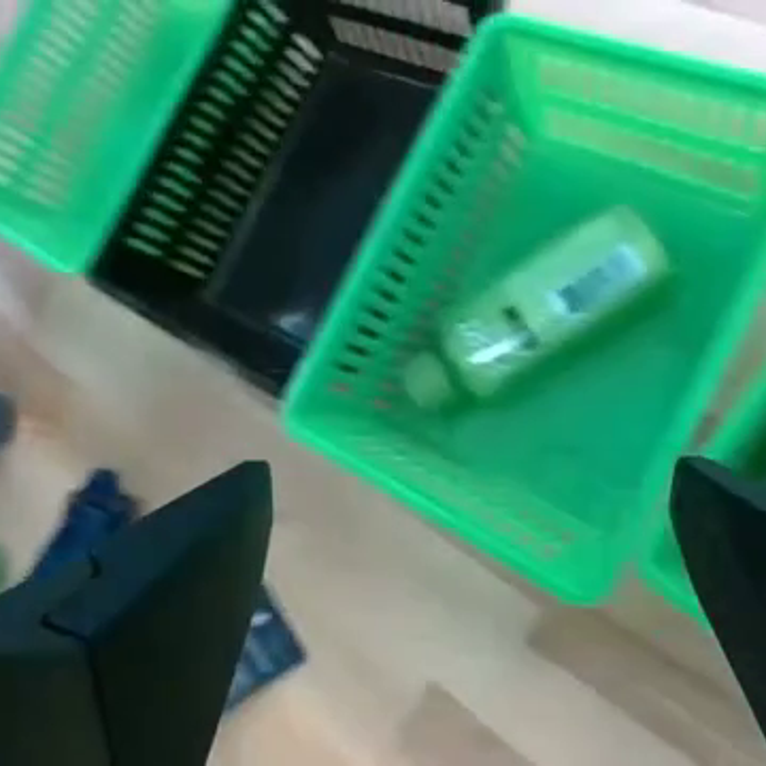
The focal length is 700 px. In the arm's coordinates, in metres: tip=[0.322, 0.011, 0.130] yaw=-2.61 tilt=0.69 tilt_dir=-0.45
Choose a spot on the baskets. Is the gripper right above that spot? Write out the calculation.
Baskets: pixel (596, 343)
Going straight down, the gripper lands at: (623, 512)
Offset right in the image ≈ -0.006 m
Offset up in the image ≈ 0.057 m
Image right, in the arm's axes = (cos(yaw), sin(yaw)) = (cos(-2.61), sin(-2.61)) = (-0.862, -0.507)
Image up, in the arm's axes = (-sin(yaw), cos(yaw)) = (0.507, -0.862)
Move = offset right · image right + offset up · image up = -0.006 · (-0.862, -0.507) + 0.057 · (0.507, -0.862) = (0.034, -0.046) m
Target = tip + move = (0.322, 0.011) + (0.034, -0.046) = (0.356, -0.035) m
Distance to move = √(0.034² + (-0.046)²) = 0.057 m
Lined up (within 0.02 m)? 0.057 ≥ 0.02, so no
